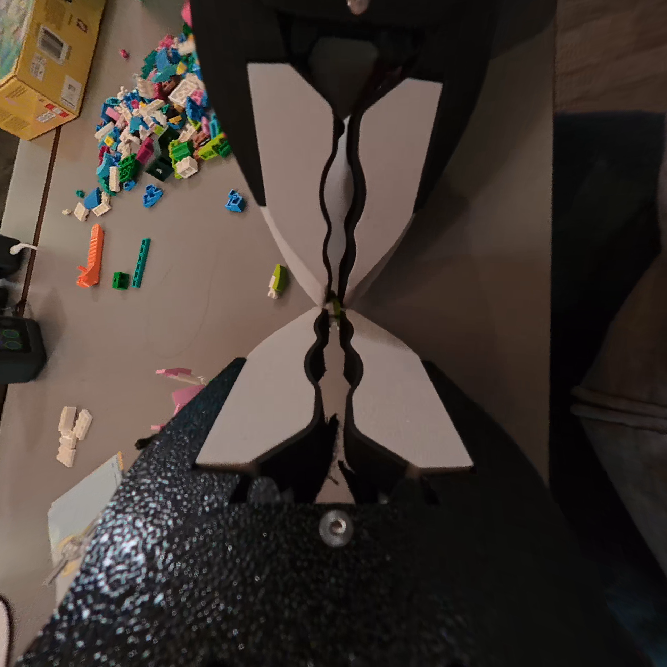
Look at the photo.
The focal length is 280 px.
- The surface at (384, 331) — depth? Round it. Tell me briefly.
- Roughly 11 centimetres from the viewpoint.
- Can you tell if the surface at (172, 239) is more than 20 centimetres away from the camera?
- Yes
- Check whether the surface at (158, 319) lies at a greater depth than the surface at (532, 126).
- Yes
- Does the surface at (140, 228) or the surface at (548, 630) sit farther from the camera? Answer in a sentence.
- My answer is the surface at (140, 228).
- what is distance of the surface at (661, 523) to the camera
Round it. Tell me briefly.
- Depth: 14 centimetres.
